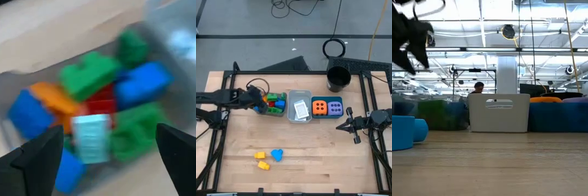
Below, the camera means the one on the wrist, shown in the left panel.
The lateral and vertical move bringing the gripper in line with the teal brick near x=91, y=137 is 0 inches left and 2 inches down.
